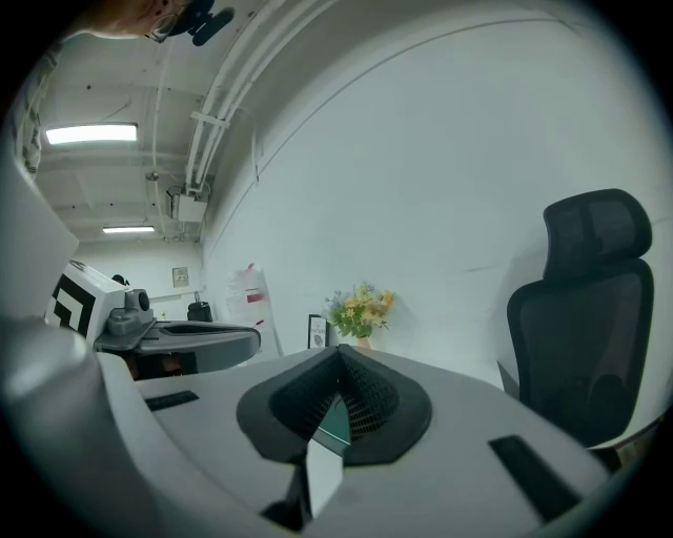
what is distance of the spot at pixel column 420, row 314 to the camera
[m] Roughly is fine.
0.52 meters

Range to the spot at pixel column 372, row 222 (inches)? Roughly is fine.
25 inches

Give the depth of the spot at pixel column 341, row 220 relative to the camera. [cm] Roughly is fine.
72 centimeters

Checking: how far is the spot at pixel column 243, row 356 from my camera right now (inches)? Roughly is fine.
5 inches

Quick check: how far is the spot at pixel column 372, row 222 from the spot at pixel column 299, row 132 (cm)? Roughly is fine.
89 centimeters

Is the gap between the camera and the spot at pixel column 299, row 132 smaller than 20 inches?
no

